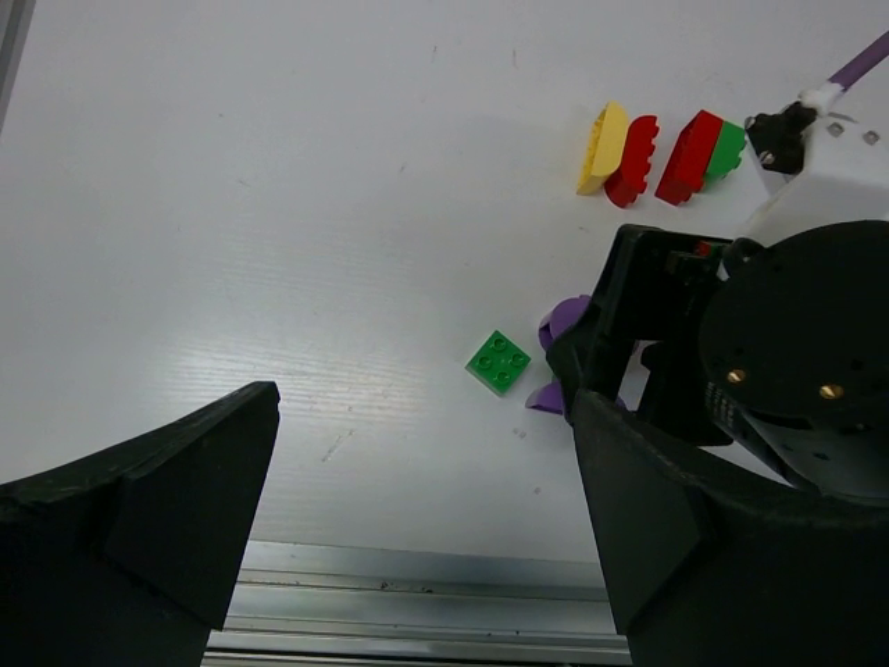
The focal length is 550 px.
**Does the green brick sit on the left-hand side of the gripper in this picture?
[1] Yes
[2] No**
2

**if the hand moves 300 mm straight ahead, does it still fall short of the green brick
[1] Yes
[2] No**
2

